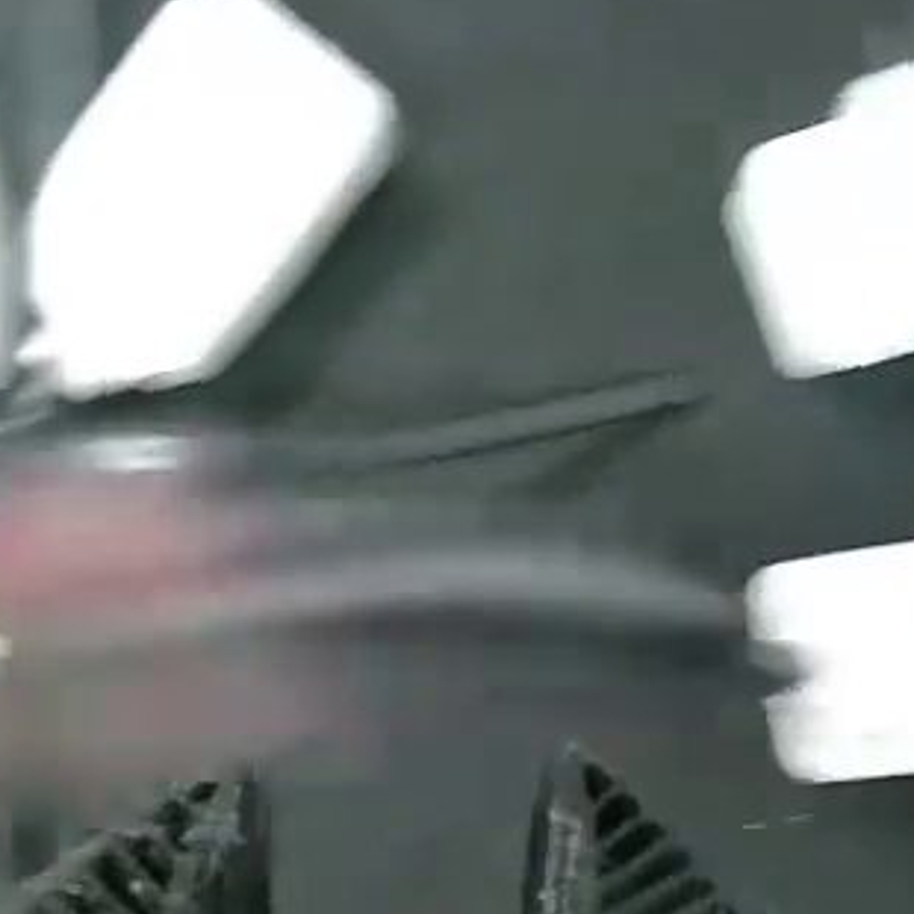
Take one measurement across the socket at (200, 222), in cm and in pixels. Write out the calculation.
Physical size ≈ 3.7 cm
Opposite edges: (75, 125), (292, 293)
Size in pixels = √((292 − 75)² + (293 − 125)²) = 274 px
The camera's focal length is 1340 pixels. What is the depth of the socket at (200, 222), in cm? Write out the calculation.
Depth = focal length × physical size ÷ size in pixels = 1340 × 3.7 ÷ 274 = 18.1 cm
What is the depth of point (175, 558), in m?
0.199
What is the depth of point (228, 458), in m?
0.198
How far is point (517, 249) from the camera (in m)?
0.193
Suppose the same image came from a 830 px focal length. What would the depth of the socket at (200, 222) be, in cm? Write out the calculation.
Depth = focal length × physical size ÷ size in pixels = 830 × 3.7 ÷ 274 = 11.2 cm
